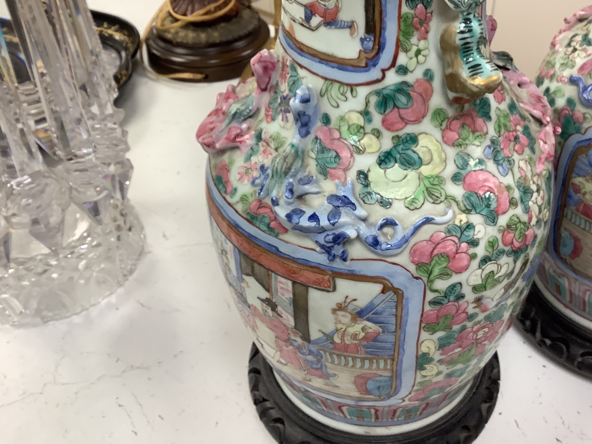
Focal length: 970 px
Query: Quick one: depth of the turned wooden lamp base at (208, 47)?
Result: 132.9 centimeters
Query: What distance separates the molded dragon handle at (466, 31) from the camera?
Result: 65.0 centimeters
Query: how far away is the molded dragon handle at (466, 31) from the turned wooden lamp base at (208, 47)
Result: 73.7 centimeters
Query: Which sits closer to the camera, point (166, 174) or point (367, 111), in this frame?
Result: point (367, 111)
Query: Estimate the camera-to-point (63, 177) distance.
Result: 100.3 centimeters
